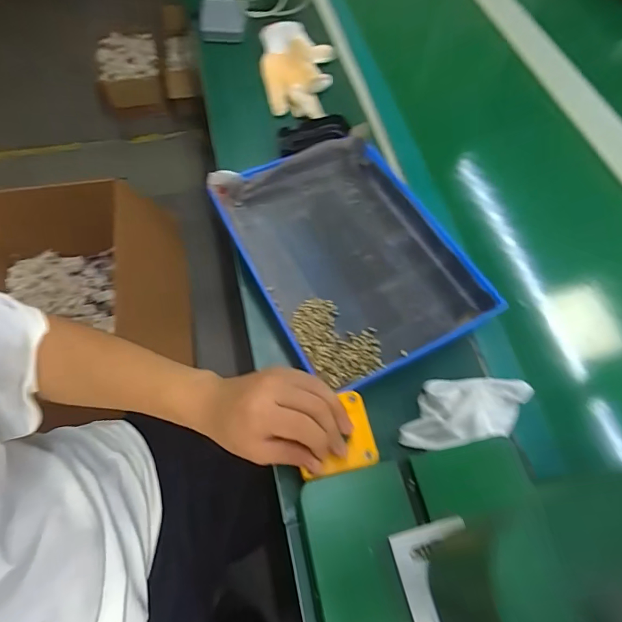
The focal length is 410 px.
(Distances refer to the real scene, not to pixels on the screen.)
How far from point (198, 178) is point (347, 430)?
5.529 ft

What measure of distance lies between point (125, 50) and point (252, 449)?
6.522 feet

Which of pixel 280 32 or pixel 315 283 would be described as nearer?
pixel 315 283

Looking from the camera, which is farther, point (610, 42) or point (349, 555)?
point (610, 42)

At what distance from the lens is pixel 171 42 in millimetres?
1702

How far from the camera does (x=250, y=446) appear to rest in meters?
0.343

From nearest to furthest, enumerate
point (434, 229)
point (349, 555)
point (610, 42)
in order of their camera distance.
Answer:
point (349, 555) < point (434, 229) < point (610, 42)

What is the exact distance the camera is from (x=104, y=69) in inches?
67.81

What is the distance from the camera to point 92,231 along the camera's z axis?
4.134 ft

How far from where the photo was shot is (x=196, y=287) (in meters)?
1.347

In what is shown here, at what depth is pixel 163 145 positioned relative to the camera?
178.2 centimetres

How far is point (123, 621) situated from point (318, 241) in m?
0.457

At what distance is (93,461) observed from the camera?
478 millimetres

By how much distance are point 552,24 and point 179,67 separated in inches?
52.50

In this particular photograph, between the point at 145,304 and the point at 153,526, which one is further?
the point at 145,304

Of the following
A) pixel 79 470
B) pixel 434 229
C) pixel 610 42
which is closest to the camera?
pixel 79 470

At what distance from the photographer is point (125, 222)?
124.4cm

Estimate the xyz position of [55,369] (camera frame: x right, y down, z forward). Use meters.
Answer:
(-0.254, 0.058, 0.405)

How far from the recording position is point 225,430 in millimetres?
345

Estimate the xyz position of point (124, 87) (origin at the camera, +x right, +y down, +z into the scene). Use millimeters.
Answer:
(-793, -951, 1737)

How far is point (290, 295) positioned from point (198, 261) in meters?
0.904

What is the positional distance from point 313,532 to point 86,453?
0.981 ft

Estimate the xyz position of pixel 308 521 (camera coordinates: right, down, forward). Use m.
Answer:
(-0.002, 0.183, 0.355)
